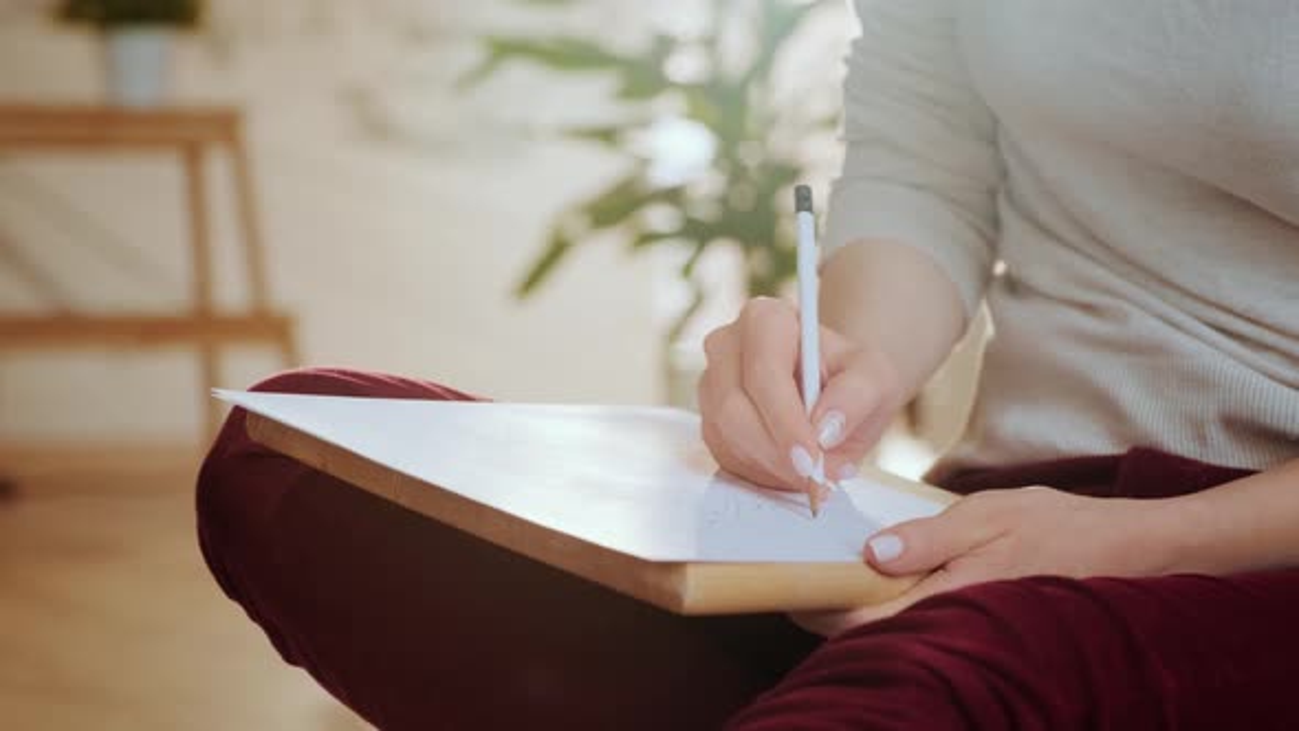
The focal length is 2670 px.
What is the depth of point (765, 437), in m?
1.206
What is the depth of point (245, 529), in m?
1.308
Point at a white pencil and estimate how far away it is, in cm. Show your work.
Pixel: (809, 318)
Edges: (804, 186), (817, 511)
Size in pixels = sqrt((817 - 804)^2 + (511 - 186)^2) = 325 px
Real size ≈ 14.9 cm
Distance = focal length * real size / size in pixels = 2670 * 14.9 / 325 = 122.4 cm
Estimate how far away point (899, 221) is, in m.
1.521
